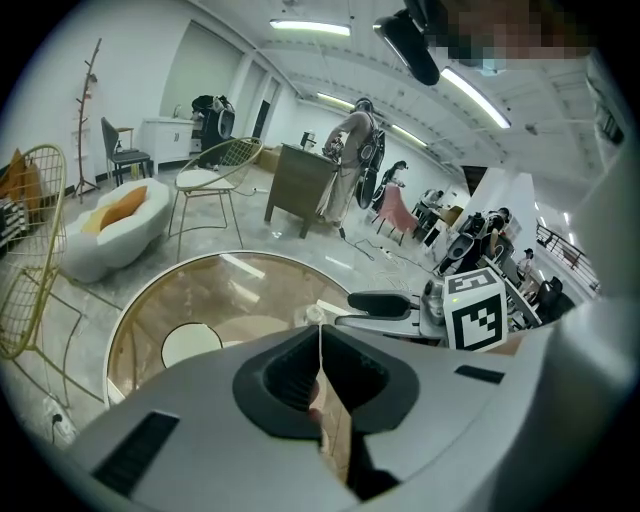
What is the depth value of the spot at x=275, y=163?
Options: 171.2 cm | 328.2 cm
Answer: 328.2 cm
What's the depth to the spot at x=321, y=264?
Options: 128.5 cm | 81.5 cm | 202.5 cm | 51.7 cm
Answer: 128.5 cm
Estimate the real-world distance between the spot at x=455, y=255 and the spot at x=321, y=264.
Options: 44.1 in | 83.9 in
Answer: 83.9 in
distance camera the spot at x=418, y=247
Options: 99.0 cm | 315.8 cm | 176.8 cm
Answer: 315.8 cm
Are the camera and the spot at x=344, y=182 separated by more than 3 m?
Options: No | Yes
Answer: No
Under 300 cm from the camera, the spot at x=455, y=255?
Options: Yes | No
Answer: Yes
